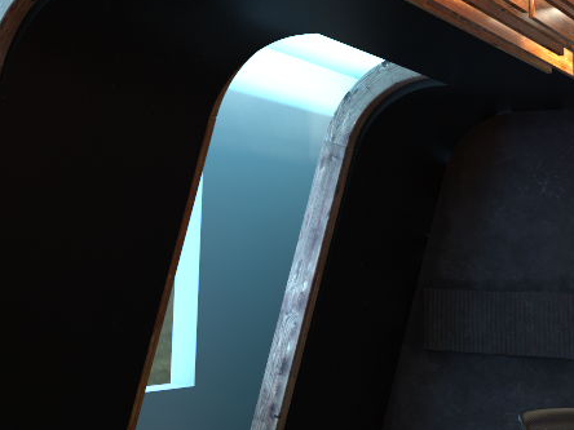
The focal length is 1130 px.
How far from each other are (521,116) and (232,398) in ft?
9.74

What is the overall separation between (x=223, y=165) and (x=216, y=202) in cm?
27

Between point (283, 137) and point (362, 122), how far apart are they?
1.70 m

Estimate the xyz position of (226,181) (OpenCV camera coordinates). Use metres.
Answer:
(-0.44, -0.25, 8.41)

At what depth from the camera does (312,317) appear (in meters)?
7.67

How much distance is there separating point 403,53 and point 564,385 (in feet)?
10.7

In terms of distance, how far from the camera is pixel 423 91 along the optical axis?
7442 mm

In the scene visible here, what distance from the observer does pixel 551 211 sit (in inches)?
334

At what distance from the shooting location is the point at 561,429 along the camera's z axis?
19.1 feet

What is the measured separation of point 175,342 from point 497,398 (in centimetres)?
238

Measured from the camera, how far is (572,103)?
26.6 feet

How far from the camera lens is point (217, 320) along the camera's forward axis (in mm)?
8320

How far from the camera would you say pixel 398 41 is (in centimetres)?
590

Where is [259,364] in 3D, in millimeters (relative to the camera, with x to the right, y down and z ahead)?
(-213, 1093, 8813)

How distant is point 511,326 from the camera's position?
858cm

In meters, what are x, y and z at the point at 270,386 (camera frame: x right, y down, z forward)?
(-0.11, 1.09, 7.67)

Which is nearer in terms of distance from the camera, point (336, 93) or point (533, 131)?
point (533, 131)

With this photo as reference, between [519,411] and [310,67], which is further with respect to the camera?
[310,67]

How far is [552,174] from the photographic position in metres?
8.48

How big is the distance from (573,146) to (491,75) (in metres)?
1.80
